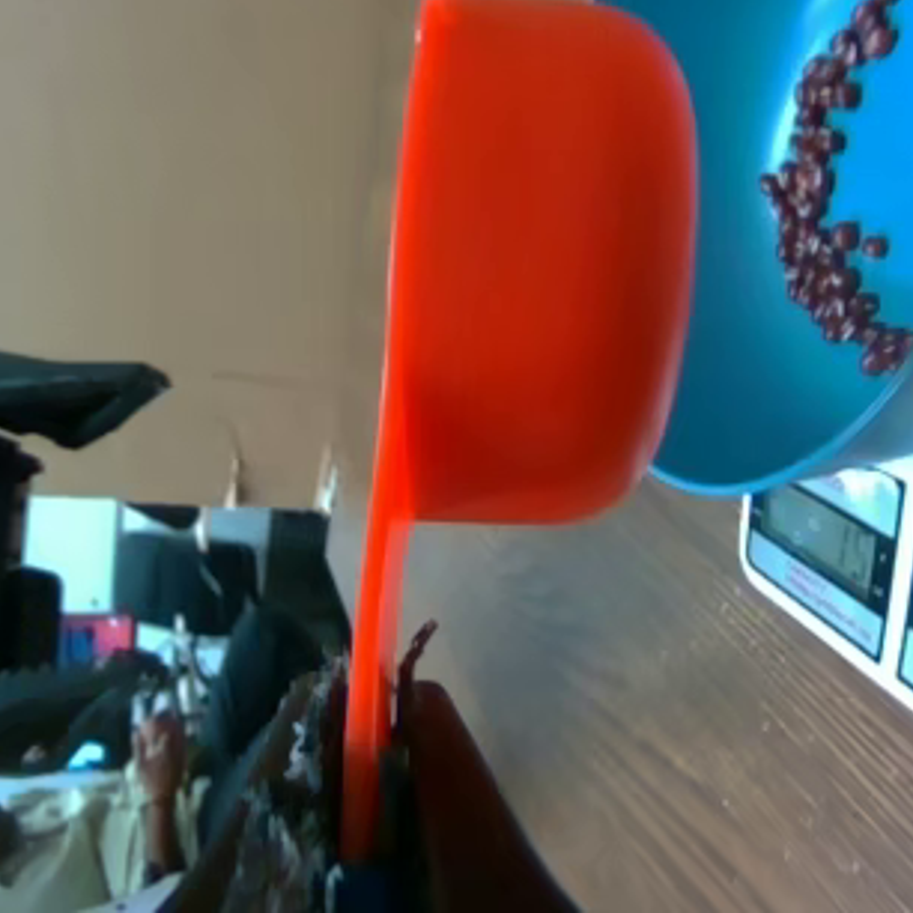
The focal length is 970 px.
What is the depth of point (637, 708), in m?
0.43
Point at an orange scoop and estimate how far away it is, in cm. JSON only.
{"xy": [544, 192], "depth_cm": 9.0}
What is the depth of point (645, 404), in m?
0.09
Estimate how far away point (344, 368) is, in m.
1.04
